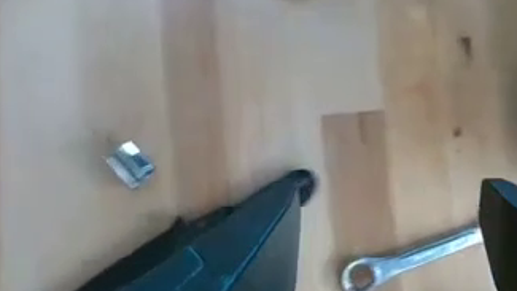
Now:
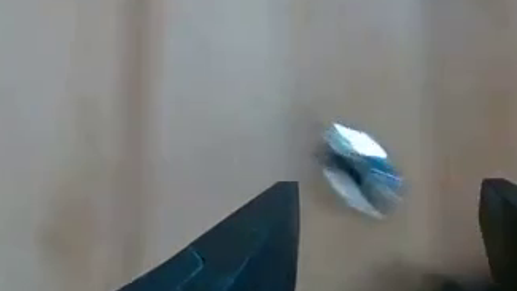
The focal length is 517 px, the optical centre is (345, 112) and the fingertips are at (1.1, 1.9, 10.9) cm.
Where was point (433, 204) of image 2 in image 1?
[172, 178]
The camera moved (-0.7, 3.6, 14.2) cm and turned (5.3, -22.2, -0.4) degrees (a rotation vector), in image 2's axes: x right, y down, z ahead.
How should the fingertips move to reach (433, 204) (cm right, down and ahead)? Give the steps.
In image 1: (172, 178)
Lens distortion: small
With the camera's turn undone = (172, 178) rotated by (-5.3, 22.2, 0.4) degrees = (377, 223)
Disparity in x = 377 - 433 = -56 px
Pixels from centre = 377 - 345 = 32 px
Depth = (focal length · move right - pixels from centre · move ahead) / disparity = (517 · (-0.7) - 32 · 14.2) / (-56) = (-361.9 - 454.4) / (-56) = -816.3 / (-56) = 14.6 cm
Right of the camera = (x - centre x) · depth / focal length = (433 - 345) · 14.6 / 517 = 2.5 cm
Down from the camera = (y - centre y) · depth / focal length = (204 - 112) · 14.6 / 517 = 2.6 cm
Offset = (right, down, depth) - fingertips = (2.5, 2.6, 14.6) - (1.1, 1.9, 10.9) = (1.4, 0.7, 3.7) cm
Would closing now pinch that exact spot? no
